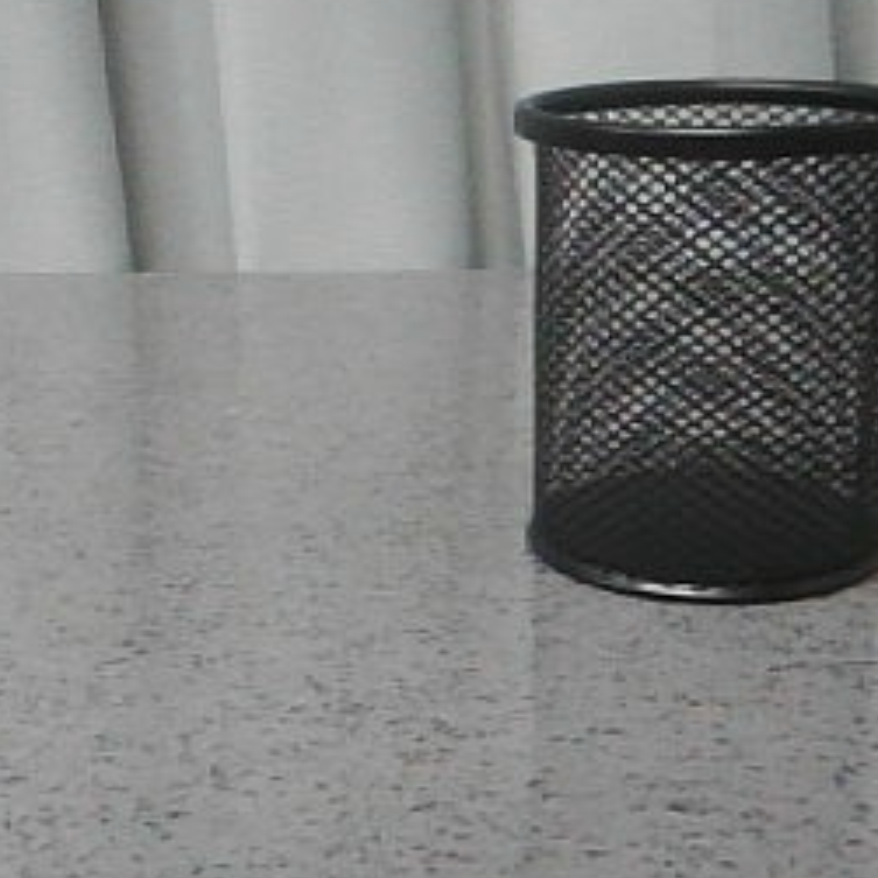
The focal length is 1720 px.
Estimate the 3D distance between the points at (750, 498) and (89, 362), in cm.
40.9
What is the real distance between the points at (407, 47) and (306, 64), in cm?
3.9
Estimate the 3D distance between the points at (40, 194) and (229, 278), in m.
0.087
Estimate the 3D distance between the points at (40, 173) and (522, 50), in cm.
19.2
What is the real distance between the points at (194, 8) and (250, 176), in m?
0.075
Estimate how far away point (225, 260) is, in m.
0.712
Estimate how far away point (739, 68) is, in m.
0.639
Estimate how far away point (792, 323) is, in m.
0.334
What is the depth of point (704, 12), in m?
0.631
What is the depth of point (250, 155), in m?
0.660
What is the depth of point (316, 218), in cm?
66.9
